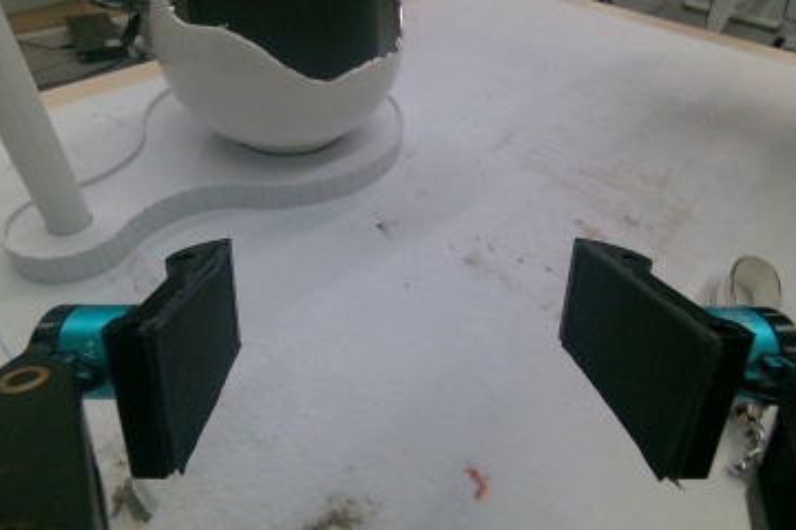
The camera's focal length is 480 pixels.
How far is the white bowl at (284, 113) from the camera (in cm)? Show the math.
Physical size: about 11.2 cm
Opposite edges: (163, 65), (375, 107)
Size in pixels = sqrt((375 - 163)^2 + (107 - 65)^2) = 216 px
Depth = focal length * physical size / size in pixels = 480 * 11.2 / 216 = 24.9 cm
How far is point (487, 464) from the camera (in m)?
0.174
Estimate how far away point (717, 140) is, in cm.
35.6
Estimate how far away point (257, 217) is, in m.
0.266
